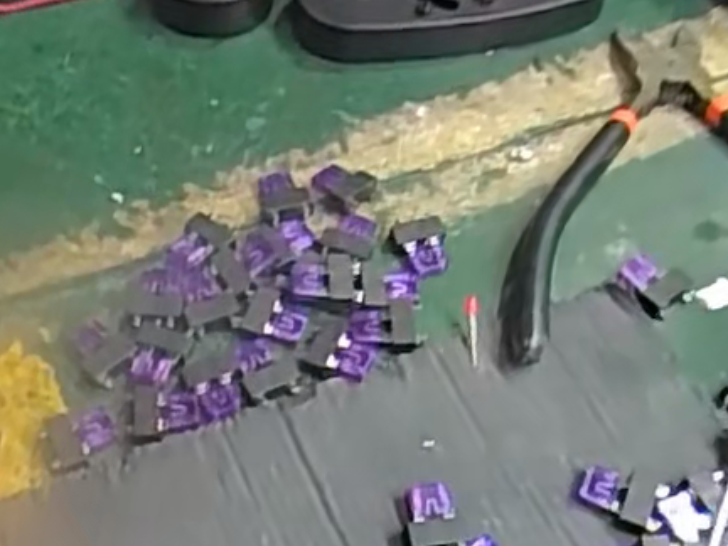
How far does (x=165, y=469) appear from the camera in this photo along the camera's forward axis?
29.1 cm

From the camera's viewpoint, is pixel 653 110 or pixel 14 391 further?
pixel 653 110

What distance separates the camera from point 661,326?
1.075 ft

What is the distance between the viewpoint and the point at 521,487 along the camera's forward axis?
293 mm

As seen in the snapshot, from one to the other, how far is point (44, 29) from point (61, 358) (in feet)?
0.480

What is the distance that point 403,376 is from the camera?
0.311m

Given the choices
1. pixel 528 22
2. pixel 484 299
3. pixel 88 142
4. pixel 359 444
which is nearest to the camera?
pixel 359 444

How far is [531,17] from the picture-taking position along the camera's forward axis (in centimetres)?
40.0

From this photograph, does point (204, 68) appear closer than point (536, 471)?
No

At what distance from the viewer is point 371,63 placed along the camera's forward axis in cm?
39.0

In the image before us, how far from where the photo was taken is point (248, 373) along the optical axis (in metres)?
0.307

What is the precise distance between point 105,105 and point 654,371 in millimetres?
202

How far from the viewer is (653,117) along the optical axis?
14.99 inches

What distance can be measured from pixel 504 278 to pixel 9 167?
0.551 ft

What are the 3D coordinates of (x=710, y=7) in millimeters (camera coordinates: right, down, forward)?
(128, -98, 421)

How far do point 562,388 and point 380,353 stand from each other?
0.172 ft

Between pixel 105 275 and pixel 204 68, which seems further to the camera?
pixel 204 68

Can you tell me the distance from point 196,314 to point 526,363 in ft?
0.318

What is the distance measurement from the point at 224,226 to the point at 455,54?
4.52 inches

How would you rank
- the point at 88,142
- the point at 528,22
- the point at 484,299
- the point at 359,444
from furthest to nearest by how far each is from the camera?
the point at 528,22 → the point at 88,142 → the point at 484,299 → the point at 359,444

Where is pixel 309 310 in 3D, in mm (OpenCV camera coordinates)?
(-17, 11, 323)

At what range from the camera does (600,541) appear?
286 millimetres

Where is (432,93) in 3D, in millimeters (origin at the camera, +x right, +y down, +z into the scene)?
(24, -64, 392)
